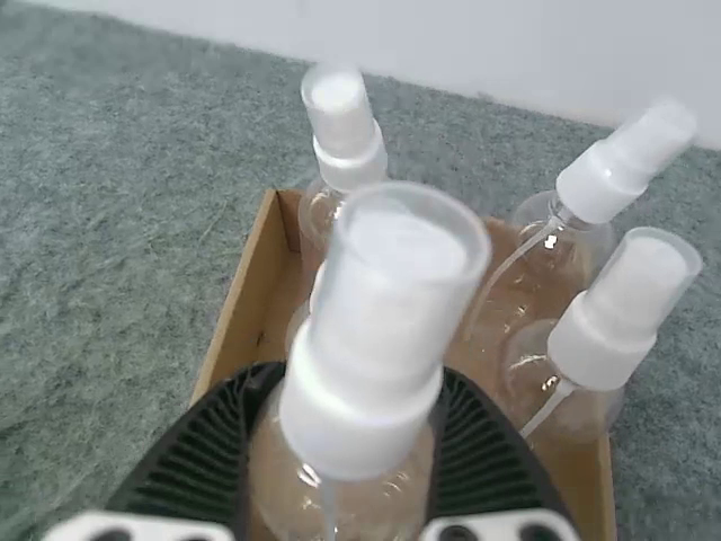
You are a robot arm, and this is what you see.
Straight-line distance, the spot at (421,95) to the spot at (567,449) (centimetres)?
26.1 cm

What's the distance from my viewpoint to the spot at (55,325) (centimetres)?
25.3 cm

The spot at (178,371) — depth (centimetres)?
24.5 cm

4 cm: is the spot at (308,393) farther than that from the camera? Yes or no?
Yes

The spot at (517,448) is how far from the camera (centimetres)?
9.4 cm

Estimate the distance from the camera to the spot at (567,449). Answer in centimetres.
21.2 cm

